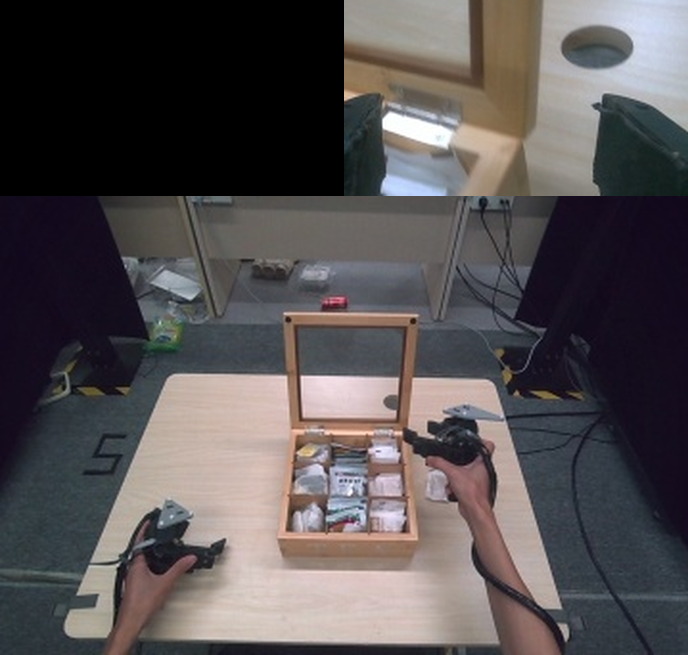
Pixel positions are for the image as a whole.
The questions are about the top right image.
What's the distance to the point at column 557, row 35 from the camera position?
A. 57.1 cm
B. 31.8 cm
B. 31.8 cm
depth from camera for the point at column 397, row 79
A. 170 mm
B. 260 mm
A. 170 mm
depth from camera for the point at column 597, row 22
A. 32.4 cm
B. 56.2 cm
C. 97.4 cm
A. 32.4 cm
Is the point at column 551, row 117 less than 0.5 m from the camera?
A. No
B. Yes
B. Yes
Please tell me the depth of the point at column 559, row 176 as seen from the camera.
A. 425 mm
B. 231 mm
B. 231 mm
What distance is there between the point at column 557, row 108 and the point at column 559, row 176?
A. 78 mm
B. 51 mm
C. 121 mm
B. 51 mm
